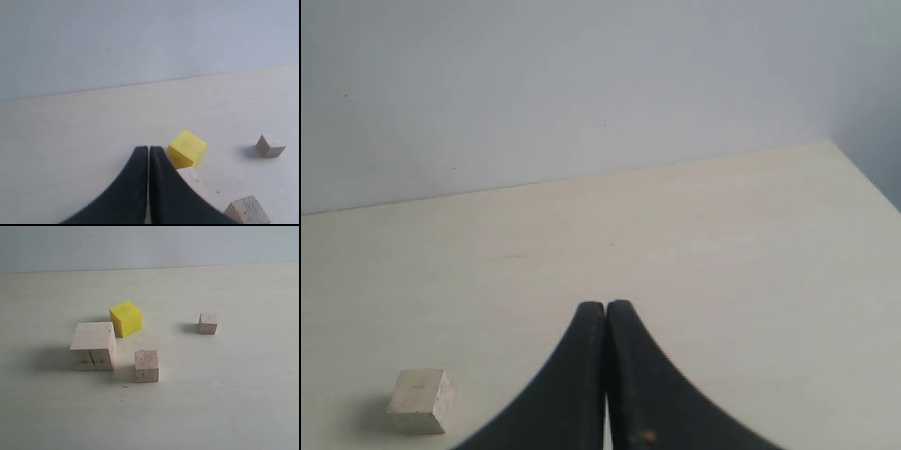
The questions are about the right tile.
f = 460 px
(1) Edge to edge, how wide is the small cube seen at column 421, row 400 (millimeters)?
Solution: 46 millimeters.
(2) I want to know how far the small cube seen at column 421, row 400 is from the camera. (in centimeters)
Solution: 38.5 centimeters.
